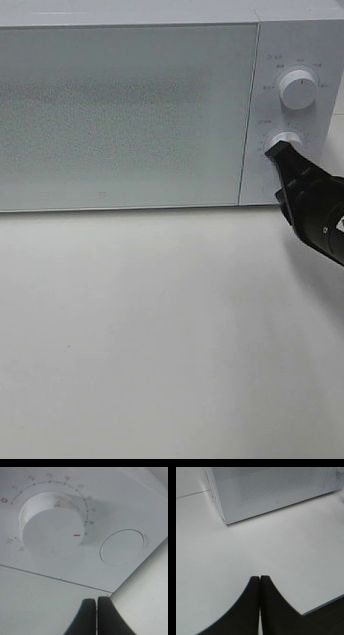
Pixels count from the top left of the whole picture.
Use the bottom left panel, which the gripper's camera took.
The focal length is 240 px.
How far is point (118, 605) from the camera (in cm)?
23.8
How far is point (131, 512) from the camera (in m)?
0.164
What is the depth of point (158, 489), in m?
0.176
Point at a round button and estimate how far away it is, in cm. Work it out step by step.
Location: (123, 546)
Edges: (106, 562), (137, 531)
Size in the image = sqrt((137 - 106)^2 + (562 - 531)^2) = 44 px
True size ≈ 3.4 cm
Distance = focal length * true size / size in the image = 240 * 3.4 / 44 = 18.5 cm
